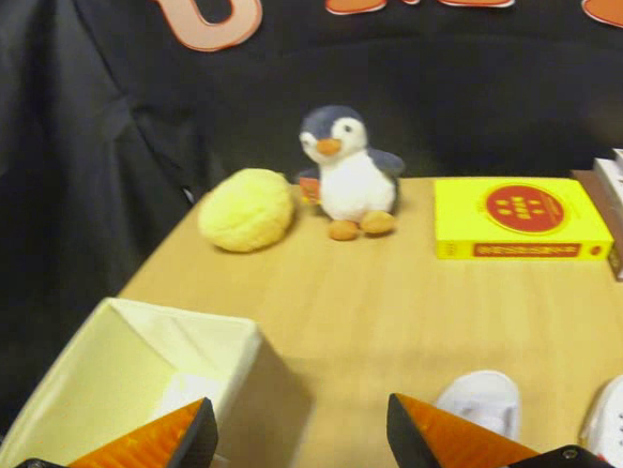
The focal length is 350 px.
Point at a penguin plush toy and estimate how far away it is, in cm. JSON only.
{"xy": [355, 169], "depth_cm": 49.9}
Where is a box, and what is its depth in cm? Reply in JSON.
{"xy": [508, 217], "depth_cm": 43.0}
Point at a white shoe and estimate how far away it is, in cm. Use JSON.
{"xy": [480, 397], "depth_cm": 26.7}
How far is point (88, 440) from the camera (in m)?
0.268
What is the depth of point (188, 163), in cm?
102.8
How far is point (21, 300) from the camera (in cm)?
81.2
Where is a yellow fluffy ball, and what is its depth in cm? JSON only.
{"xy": [246, 207], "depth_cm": 53.6}
